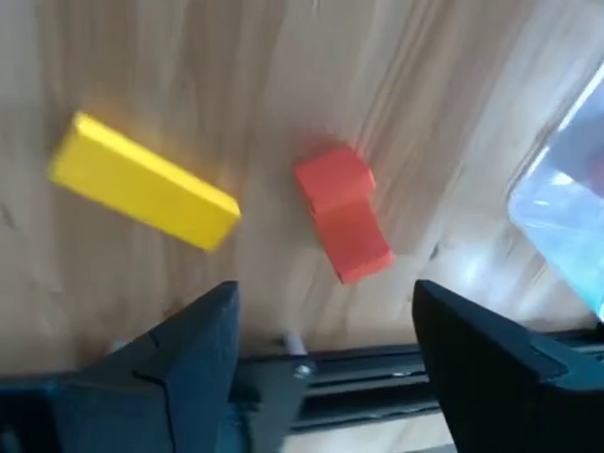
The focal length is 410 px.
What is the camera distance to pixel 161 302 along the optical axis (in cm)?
22.2

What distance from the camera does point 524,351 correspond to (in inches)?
2.71

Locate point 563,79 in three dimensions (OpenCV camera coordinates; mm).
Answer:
(135, -76, 212)

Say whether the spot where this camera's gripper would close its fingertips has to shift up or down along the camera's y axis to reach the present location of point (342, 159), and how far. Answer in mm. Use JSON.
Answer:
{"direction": "up", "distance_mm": 50}

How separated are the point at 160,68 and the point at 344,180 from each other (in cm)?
8.9

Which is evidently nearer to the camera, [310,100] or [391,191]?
[310,100]

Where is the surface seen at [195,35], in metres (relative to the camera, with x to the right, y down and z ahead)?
(-0.040, -0.071, 0.150)

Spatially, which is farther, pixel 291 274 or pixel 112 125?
pixel 291 274

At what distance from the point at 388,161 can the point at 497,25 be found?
0.250 feet

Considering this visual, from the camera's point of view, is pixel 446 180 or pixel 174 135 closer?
pixel 174 135

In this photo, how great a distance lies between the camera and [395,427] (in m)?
0.39

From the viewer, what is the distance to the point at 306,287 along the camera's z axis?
24.8 centimetres

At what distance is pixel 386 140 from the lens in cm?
20.2

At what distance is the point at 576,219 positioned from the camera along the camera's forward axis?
0.29 metres

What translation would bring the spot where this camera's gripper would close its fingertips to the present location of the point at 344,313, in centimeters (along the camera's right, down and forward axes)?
(2.0, 4.0, 16.4)

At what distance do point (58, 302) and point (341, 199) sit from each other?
0.15 meters

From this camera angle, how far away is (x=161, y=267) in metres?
0.21

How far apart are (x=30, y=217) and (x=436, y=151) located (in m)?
0.20

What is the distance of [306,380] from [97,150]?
0.19 meters

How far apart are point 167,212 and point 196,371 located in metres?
0.12

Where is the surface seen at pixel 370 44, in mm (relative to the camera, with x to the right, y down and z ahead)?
(29, -76, 172)

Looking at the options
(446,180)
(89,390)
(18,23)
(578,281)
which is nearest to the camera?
(89,390)

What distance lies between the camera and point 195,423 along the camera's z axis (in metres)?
0.07

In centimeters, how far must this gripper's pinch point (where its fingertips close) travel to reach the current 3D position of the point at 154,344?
5.2

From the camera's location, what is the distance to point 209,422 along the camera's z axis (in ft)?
0.26

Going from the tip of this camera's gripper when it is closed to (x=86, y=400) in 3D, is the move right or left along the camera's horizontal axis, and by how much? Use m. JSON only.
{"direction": "left", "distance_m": 0.028}

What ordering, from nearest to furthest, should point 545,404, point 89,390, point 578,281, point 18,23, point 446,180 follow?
1. point 89,390
2. point 545,404
3. point 18,23
4. point 446,180
5. point 578,281
